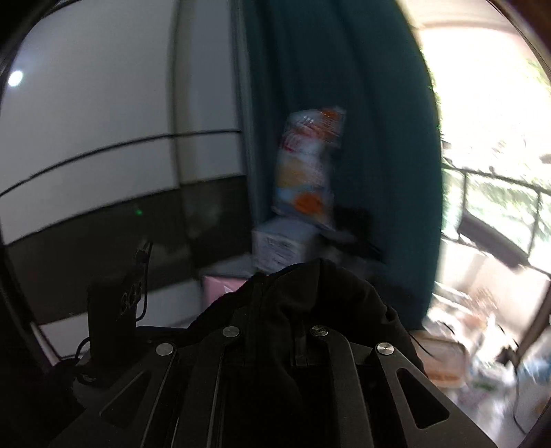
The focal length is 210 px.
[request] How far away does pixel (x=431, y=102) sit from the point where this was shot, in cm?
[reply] approximately 20.2 centimetres
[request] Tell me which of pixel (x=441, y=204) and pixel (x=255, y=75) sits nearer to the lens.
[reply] pixel (x=441, y=204)
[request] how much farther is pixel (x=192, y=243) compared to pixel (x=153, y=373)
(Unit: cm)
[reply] approximately 47.6 centimetres
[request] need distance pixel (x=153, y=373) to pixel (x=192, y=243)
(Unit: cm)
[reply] approximately 50.6 centimetres
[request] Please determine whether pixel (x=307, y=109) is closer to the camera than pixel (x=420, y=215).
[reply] nope
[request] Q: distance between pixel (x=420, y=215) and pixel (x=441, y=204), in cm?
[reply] approximately 4.7 centimetres
